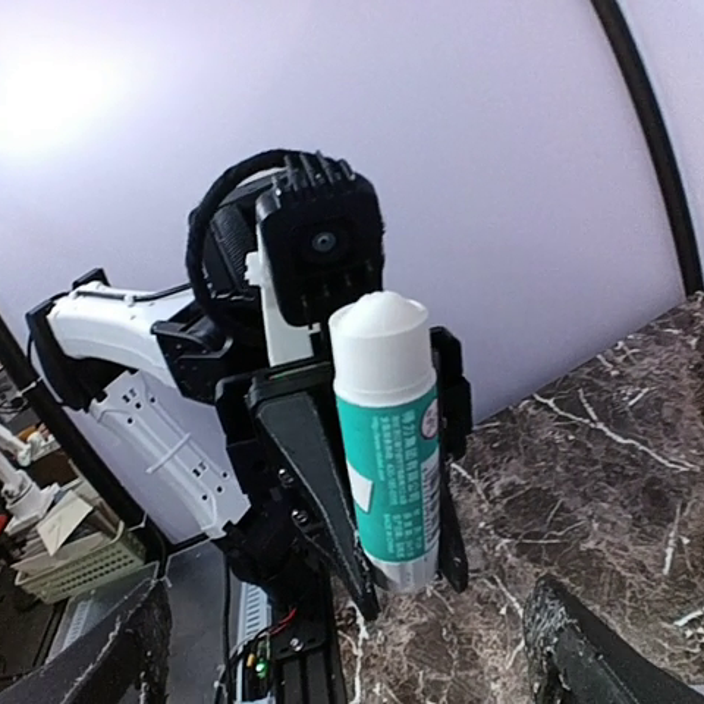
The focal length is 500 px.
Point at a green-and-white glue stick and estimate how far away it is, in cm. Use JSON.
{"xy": [380, 338], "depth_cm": 10.0}
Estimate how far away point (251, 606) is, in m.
0.580
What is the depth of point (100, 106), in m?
0.542
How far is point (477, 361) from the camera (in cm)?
72.4
